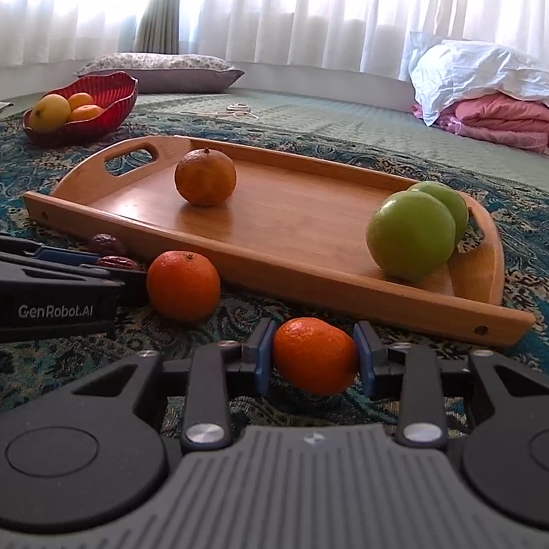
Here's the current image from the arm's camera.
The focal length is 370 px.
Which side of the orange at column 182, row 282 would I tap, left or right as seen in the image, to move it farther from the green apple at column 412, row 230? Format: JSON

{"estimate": "right"}

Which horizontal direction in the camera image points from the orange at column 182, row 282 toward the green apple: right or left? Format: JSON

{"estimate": "right"}

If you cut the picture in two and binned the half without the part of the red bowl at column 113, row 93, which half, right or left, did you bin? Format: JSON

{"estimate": "right"}

